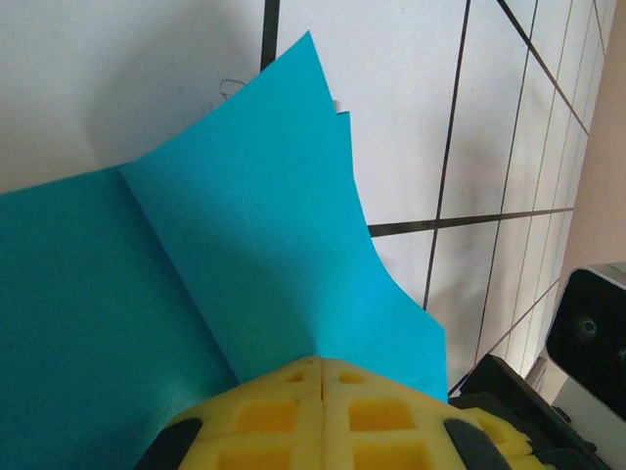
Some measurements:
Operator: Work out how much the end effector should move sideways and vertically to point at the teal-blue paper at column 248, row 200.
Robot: 1.3 cm left and 4.7 cm up, roughly.
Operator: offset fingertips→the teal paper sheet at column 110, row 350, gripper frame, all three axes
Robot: 3.3 cm left, 2.9 cm up and 2.2 cm back in the hand's frame.
